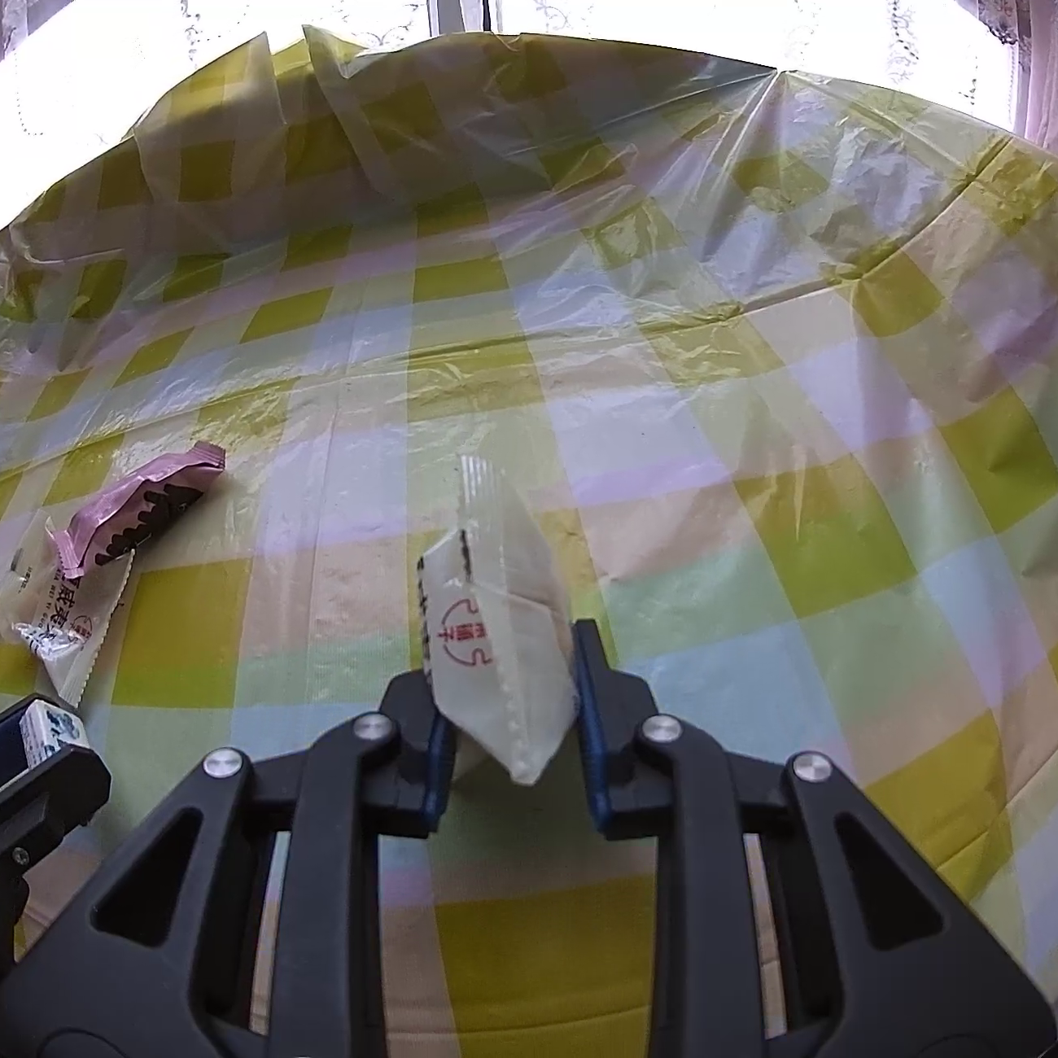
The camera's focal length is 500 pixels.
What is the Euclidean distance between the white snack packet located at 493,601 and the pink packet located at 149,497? around 0.152 m
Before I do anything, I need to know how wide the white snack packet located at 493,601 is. around 0.028 m
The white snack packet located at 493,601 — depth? around 0.086 m
